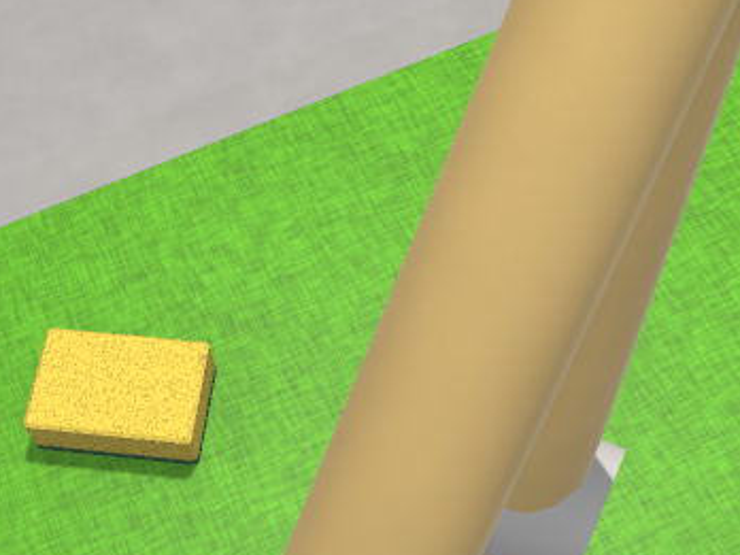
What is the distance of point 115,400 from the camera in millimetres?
694

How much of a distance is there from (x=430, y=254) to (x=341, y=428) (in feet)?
0.17

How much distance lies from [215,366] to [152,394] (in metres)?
0.06

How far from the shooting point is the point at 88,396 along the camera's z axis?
696 millimetres

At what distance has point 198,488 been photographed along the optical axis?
704mm

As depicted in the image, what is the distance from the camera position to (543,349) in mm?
298

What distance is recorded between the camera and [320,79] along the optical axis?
5.259 ft

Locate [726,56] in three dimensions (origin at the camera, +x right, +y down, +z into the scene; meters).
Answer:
(0.090, -0.056, 0.325)

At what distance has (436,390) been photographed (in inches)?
11.75

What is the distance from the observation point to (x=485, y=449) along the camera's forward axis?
11.92 inches

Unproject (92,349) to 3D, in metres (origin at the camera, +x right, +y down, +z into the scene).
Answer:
(-0.157, 0.041, 0.710)

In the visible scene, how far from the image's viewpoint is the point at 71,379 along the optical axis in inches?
27.60
